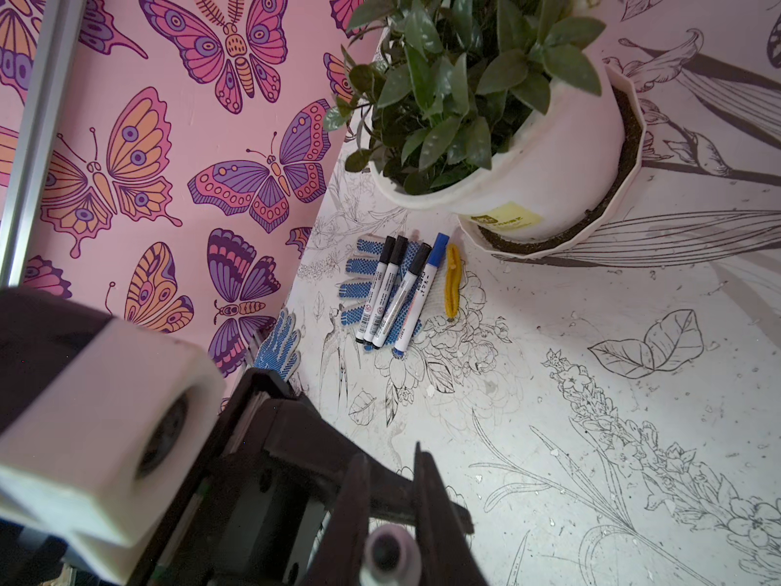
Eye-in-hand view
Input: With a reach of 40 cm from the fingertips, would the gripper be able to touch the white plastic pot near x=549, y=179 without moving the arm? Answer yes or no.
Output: yes
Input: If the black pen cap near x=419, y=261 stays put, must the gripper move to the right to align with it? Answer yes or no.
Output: yes
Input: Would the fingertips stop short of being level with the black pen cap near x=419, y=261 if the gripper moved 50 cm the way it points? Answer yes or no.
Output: no
